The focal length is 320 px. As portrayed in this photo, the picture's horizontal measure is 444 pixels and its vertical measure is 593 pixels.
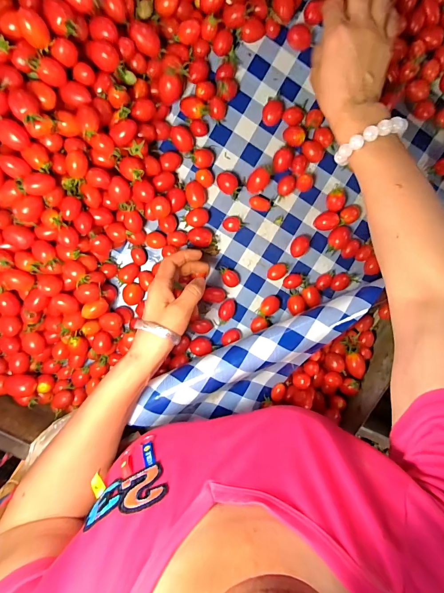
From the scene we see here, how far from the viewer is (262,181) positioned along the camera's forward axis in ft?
1.40

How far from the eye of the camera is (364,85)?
1.102ft

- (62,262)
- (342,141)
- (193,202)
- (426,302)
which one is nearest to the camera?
(426,302)

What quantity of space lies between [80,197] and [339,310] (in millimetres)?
334

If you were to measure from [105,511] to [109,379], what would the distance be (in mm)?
119

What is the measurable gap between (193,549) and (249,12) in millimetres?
541

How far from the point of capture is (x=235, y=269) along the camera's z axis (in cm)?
46.4

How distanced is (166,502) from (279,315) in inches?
11.45

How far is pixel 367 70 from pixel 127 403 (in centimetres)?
43.3

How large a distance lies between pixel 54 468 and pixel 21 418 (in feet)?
0.38

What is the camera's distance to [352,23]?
1.064 feet

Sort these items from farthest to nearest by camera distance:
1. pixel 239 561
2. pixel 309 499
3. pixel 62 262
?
1. pixel 62 262
2. pixel 309 499
3. pixel 239 561

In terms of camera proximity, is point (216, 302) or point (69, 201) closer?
point (69, 201)

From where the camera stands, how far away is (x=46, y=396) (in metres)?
0.46

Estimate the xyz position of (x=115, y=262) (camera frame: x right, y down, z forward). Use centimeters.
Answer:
(-14.9, -4.7, 45.0)

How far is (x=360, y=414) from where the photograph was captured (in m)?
0.43

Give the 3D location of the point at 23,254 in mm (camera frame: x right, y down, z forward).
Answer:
(-238, -50, 385)

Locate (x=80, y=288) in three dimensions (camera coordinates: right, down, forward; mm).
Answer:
(-175, -10, 396)

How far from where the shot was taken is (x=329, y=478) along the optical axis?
248 millimetres

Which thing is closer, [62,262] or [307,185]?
[62,262]

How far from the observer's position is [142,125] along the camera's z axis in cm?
39.5

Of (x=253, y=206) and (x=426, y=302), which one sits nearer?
(x=426, y=302)

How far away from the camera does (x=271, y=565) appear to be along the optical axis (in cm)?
20.2
